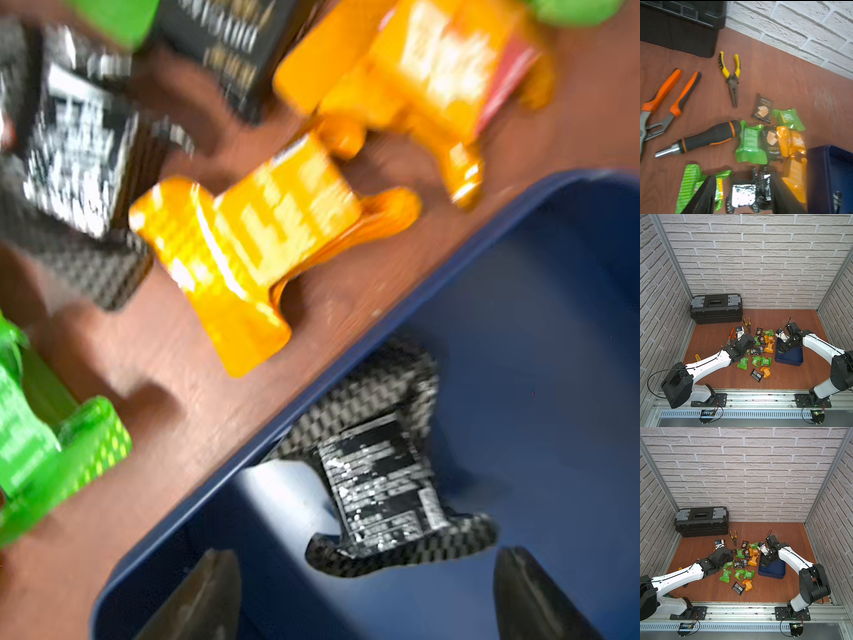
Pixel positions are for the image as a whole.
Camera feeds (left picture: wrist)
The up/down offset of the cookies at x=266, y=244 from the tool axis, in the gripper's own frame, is 0.05m up.
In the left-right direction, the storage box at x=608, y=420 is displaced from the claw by 0.08m right.
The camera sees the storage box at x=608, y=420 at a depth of 0.16m.
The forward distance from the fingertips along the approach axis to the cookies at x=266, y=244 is 0.08m.
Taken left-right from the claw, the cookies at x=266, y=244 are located 0.04m left.
